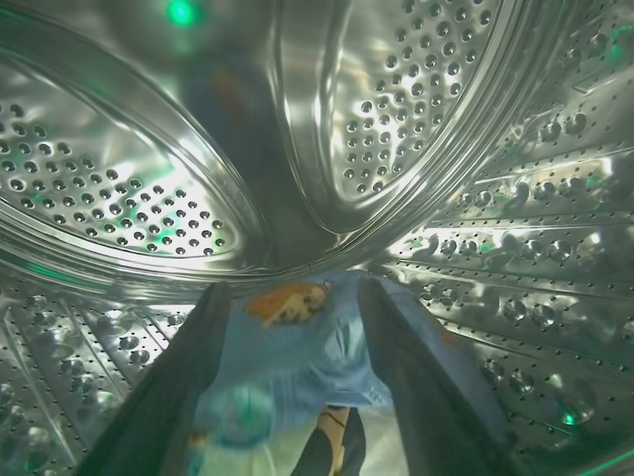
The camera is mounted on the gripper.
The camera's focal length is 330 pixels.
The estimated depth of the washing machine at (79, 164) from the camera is two hundred eleven millimetres.
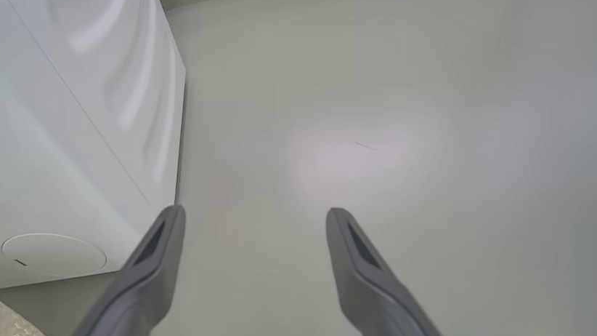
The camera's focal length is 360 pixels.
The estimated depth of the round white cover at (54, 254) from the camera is three hundred thirty-four millimetres.
